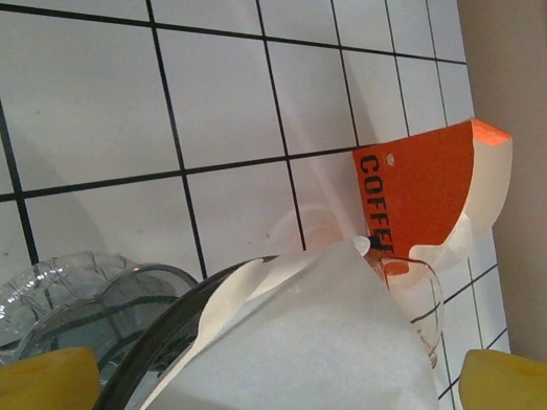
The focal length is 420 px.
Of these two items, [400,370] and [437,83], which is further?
[437,83]

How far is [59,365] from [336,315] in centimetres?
6.8

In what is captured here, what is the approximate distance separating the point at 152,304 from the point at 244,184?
0.371 ft

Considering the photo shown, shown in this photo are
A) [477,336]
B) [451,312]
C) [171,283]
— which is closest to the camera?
[171,283]

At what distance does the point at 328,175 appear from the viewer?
38.1 cm

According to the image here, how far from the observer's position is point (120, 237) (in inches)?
9.87

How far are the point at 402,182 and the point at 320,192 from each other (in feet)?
0.235

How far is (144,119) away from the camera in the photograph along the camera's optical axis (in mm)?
269

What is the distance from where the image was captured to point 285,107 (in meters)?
0.352

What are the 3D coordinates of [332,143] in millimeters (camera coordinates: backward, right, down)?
(-388, 55, -57)

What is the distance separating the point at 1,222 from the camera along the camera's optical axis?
0.211 m

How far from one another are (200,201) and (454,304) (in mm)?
384

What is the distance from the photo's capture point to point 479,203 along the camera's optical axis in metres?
0.328

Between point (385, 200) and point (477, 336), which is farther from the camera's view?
point (477, 336)

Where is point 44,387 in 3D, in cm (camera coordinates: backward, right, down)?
(-7.3, -4.1, 3.3)

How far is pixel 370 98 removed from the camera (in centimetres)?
43.6

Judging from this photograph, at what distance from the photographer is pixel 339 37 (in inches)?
16.18

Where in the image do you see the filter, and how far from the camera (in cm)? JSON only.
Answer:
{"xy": [296, 383], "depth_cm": 11.7}
